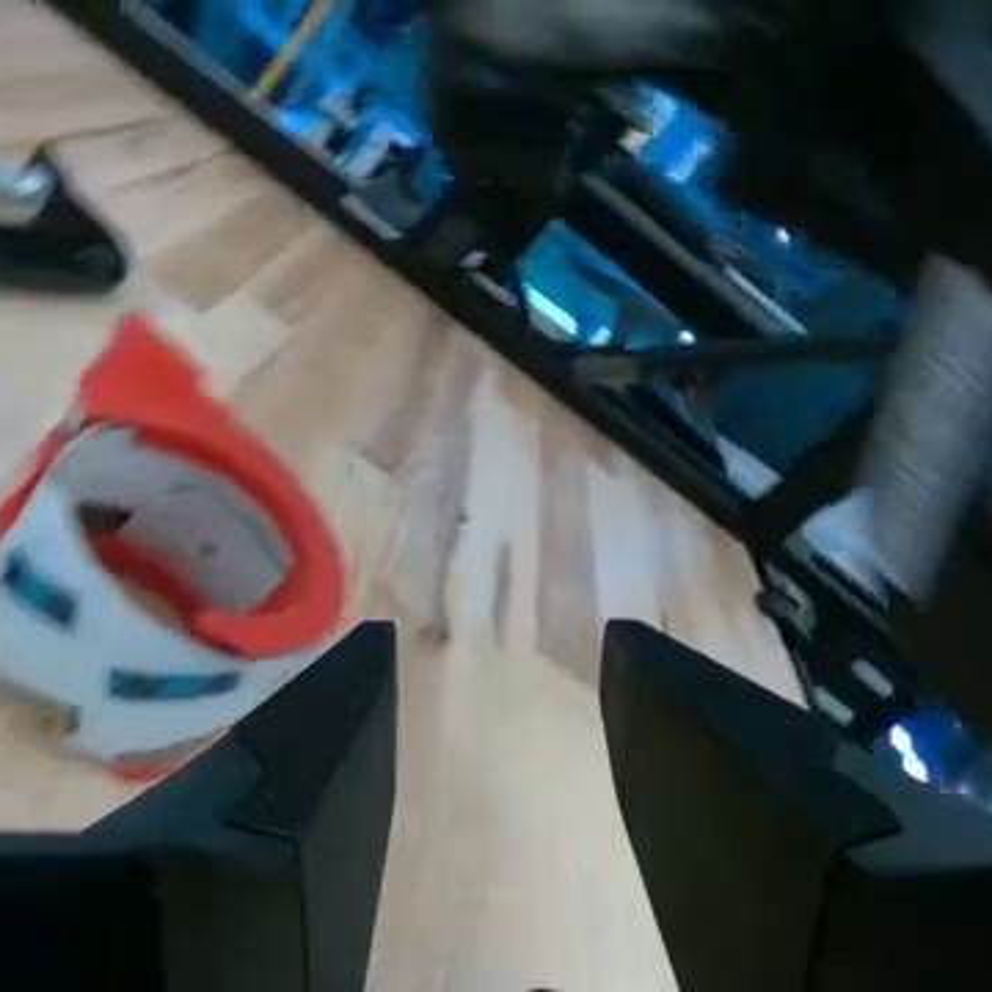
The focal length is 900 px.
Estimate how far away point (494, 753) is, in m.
0.34
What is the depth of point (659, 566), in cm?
60.1
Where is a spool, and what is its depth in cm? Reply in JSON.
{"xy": [163, 577], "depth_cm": 29.3}
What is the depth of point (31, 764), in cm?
22.4
